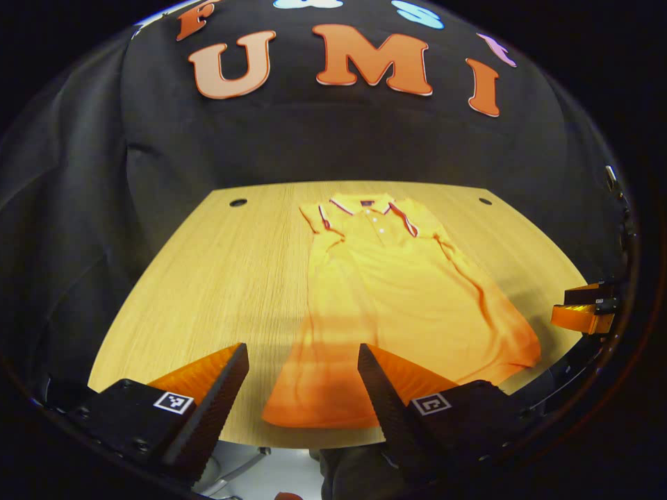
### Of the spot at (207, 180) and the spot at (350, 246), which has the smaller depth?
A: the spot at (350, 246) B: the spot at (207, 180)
A

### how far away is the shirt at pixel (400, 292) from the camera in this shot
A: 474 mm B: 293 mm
B

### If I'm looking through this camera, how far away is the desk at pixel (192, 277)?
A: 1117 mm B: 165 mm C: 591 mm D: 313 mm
D

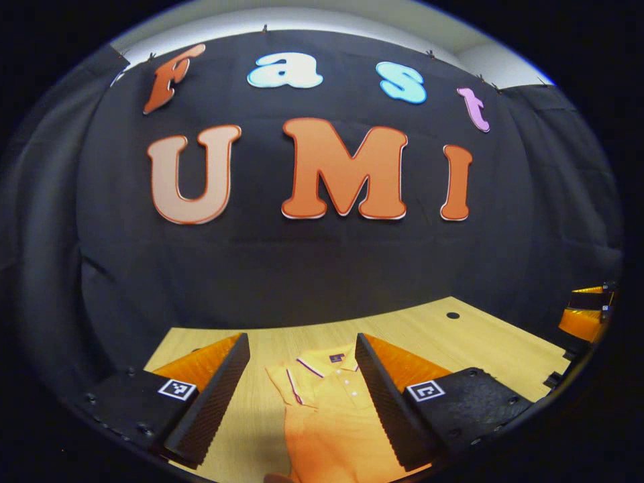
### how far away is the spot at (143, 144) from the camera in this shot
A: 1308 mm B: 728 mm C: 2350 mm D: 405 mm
D

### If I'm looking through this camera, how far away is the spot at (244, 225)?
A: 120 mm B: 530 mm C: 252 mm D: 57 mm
B

